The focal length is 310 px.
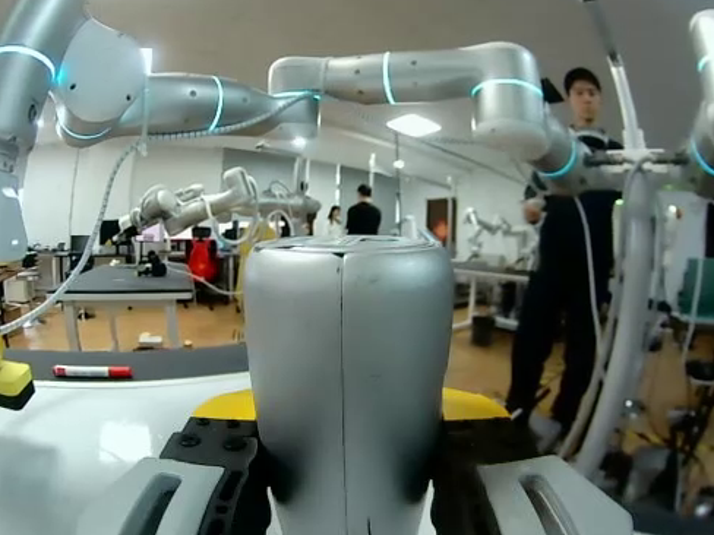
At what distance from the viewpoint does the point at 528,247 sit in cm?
304.2

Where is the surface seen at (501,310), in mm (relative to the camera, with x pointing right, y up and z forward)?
(1614, -493, 3195)

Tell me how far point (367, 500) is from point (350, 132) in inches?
180.10

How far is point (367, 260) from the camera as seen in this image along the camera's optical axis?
6.1 cm

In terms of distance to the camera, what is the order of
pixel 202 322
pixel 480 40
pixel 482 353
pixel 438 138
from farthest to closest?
1. pixel 438 138
2. pixel 202 322
3. pixel 482 353
4. pixel 480 40

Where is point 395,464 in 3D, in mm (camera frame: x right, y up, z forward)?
(10, -50, 67)

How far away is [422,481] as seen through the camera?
2.90 inches

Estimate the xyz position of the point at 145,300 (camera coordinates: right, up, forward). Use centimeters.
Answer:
(-86.4, -14.1, 105.2)

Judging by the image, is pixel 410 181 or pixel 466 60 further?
pixel 410 181

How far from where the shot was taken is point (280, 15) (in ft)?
5.569

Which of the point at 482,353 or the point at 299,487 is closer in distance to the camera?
the point at 299,487

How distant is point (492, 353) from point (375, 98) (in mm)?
2675

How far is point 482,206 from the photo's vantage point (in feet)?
15.040

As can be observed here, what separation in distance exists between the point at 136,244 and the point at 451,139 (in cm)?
467.7

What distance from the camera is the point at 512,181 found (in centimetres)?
408.9

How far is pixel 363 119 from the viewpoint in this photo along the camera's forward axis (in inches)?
147.16

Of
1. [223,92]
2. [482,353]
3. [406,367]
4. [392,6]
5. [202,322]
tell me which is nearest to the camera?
[406,367]

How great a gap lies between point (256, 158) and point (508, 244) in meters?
3.774

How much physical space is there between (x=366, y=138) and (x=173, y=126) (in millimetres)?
4318

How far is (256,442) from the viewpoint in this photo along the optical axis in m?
0.071

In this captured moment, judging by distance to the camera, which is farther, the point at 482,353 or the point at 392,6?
the point at 482,353

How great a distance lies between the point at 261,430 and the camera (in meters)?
0.073

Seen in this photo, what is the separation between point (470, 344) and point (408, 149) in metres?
2.980
